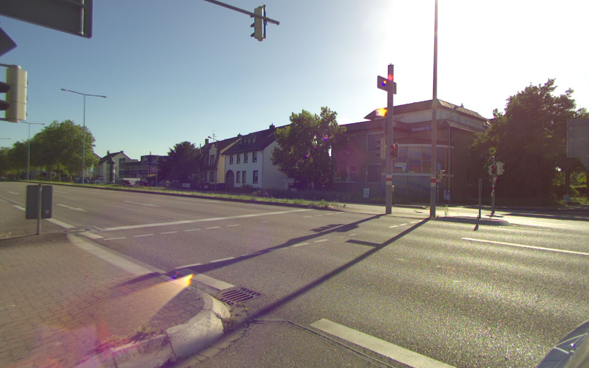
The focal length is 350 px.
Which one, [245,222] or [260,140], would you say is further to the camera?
[260,140]

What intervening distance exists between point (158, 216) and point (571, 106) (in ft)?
145

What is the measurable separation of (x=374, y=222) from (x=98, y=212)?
35.1 ft

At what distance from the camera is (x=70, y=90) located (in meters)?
43.9

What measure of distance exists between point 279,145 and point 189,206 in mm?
36876

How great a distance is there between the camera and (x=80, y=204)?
17.4 m

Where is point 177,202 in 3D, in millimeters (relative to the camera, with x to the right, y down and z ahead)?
(-6288, 974, 18796)

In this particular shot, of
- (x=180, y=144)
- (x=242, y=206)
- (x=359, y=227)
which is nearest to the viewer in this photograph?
(x=359, y=227)

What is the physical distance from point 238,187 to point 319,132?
56.8ft

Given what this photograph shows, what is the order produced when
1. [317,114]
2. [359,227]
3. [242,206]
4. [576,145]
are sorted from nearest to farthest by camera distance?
[359,227], [242,206], [576,145], [317,114]

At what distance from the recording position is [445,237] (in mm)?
8929

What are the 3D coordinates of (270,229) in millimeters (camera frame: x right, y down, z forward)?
(-674, 1228, 9868)

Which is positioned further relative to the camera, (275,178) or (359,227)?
(275,178)

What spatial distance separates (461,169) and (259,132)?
29.5 meters

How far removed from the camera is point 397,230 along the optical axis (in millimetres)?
9898

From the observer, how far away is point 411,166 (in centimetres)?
4051

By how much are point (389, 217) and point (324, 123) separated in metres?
30.6

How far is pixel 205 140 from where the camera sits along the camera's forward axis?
7760 cm

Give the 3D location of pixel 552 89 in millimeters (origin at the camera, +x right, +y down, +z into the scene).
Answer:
(27558, -9752, 38414)

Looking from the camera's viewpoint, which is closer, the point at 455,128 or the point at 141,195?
the point at 141,195

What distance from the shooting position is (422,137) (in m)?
44.5

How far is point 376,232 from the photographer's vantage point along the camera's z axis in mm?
9554

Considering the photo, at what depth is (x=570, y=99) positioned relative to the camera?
121 ft
